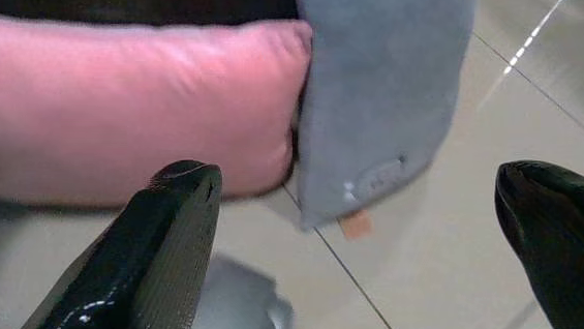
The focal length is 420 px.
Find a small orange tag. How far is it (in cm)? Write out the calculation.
Position in the image: (357, 227)
Opposite edges: (342, 232), (370, 220)
Apparent size = sqrt((370 - 342)^2 + (232 - 220)^2) = 30 px
Real size: about 4.4 cm
Distance = focal length * real size / apparent size = 420 * 4.4 / 30 = 61.6 cm
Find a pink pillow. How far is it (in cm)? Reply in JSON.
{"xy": [101, 105], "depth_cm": 40.7}
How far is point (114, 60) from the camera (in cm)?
39.4
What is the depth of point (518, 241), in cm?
9.3
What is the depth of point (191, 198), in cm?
7.9
